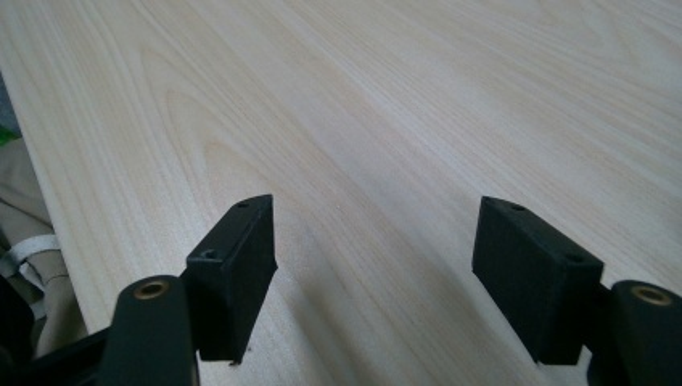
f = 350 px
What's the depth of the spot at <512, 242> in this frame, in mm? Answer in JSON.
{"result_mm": 78}

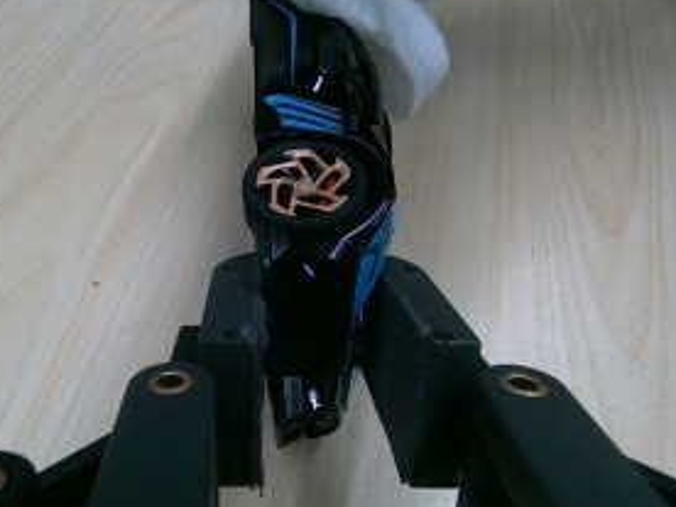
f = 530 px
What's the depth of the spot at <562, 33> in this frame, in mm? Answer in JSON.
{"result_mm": 247}

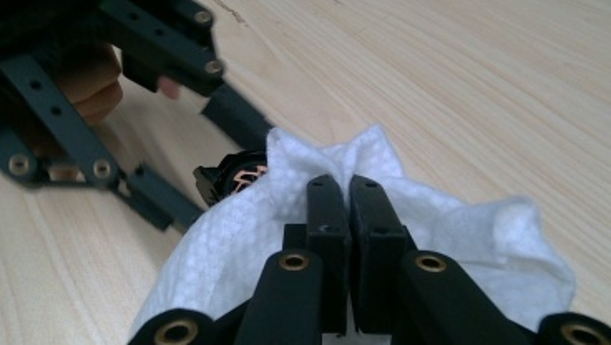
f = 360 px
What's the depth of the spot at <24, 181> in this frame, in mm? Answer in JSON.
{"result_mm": 113}

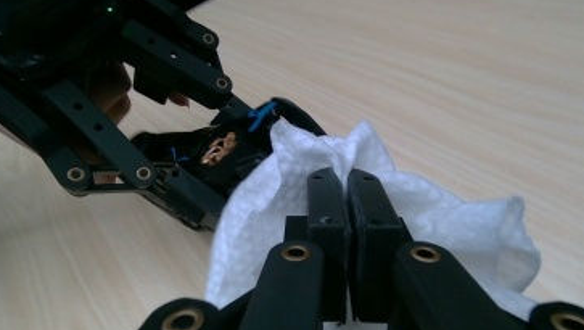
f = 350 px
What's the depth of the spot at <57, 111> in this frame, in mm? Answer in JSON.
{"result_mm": 134}

